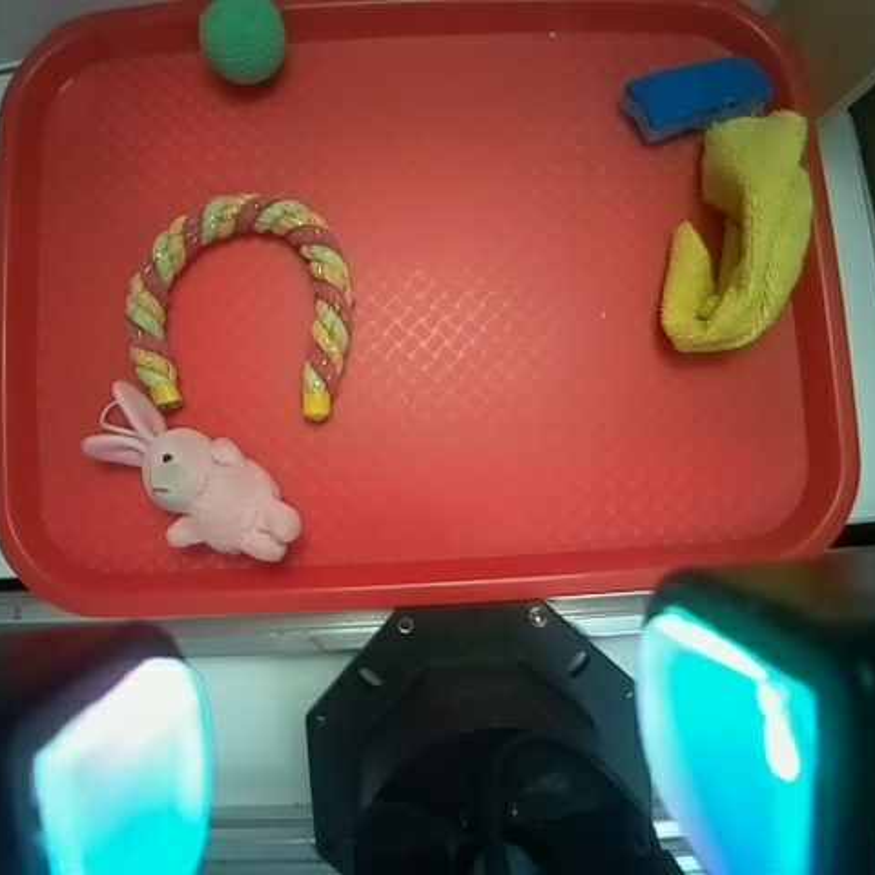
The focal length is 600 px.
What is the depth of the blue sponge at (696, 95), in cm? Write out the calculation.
Actual span ≈ 3.2 cm
Opposite edges: (689, 66), (704, 128)
Span in pixels = √((704 - 689)² + (128 - 66)²) = 64 px
Depth = focal length · actual span / span in pixels = 600 · 3.2 / 64 = 30.0 cm
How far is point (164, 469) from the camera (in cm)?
25.8
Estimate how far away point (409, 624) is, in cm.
26.2
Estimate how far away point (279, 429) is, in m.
0.29
